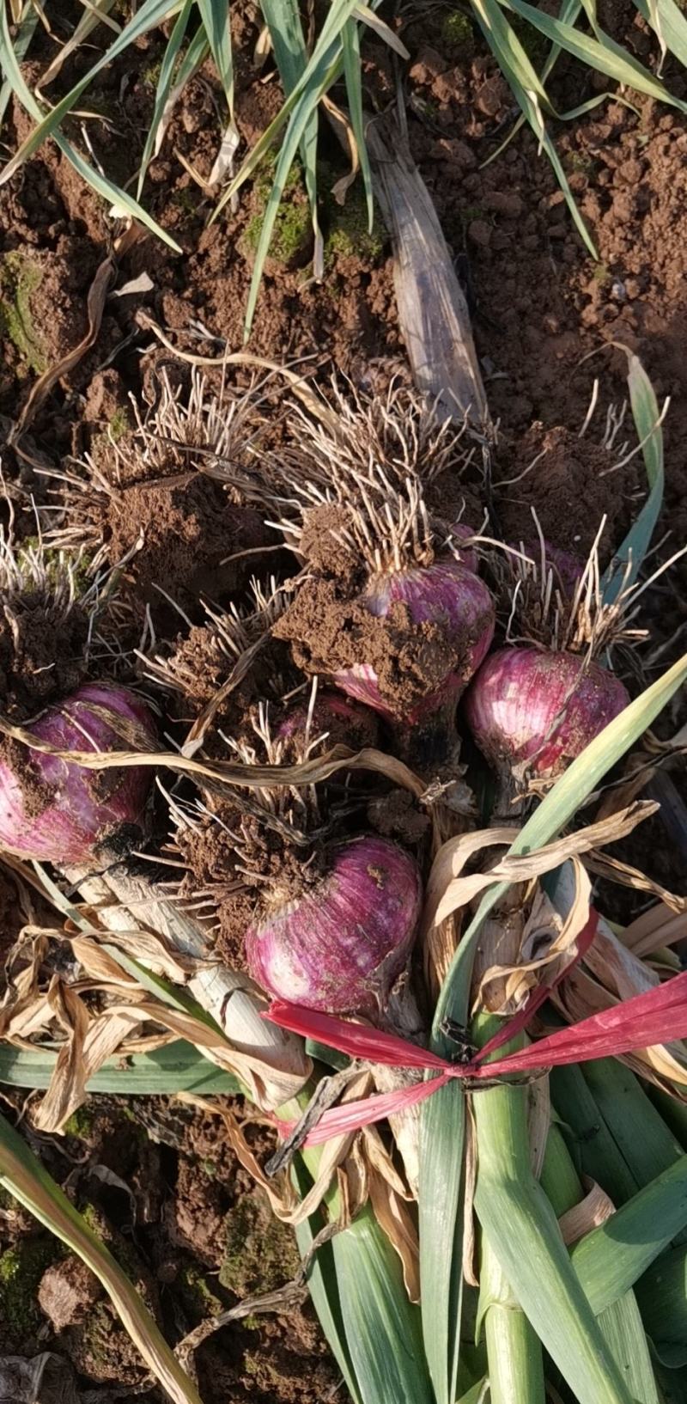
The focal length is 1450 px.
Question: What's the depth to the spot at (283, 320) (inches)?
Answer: About 21.4 inches.

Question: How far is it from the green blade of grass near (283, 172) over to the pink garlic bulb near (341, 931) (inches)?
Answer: I'd say 10.0 inches.

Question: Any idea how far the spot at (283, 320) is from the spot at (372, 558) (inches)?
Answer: That's roughly 5.7 inches.

